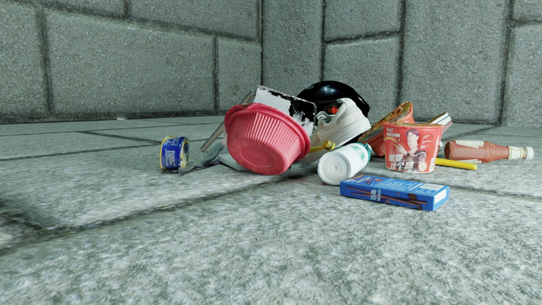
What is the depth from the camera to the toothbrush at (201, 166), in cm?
90.2
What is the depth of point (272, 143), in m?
0.77
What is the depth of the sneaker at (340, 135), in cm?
87.0
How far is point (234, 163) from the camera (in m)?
0.93
